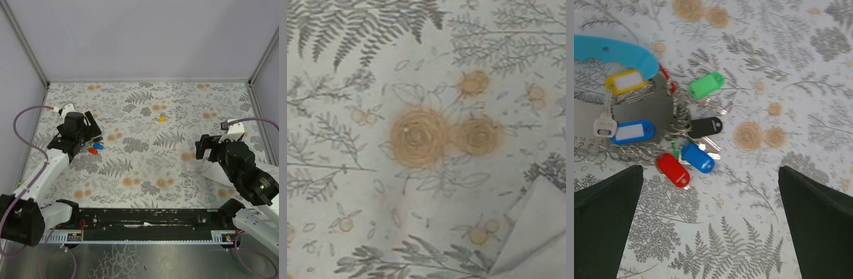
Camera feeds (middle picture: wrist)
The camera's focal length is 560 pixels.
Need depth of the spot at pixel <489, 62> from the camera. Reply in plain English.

It's roughly 0.406m from the lens.

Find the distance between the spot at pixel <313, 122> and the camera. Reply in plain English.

Its depth is about 0.408m.

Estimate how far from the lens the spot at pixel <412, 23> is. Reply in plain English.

0.420m, roughly.

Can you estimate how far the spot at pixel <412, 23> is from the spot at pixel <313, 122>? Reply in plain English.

Around 0.104m, point to point.

